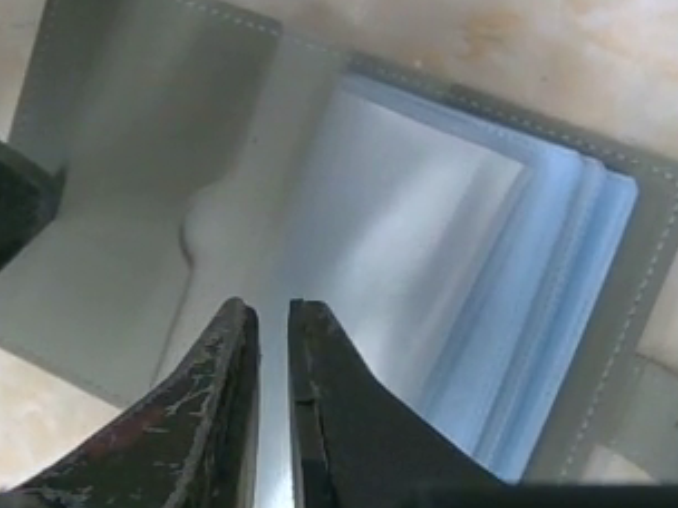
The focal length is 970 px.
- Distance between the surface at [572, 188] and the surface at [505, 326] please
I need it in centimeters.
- I'd say 3.5 cm.
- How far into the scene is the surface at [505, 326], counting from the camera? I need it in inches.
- The surface at [505, 326] sits about 8.8 in away.
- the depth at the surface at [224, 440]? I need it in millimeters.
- I'd say 98 mm.
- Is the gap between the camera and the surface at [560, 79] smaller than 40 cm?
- yes
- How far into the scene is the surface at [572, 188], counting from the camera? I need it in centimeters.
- Its depth is about 21.8 cm.
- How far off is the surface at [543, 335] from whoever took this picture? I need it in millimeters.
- Looks like 222 mm.
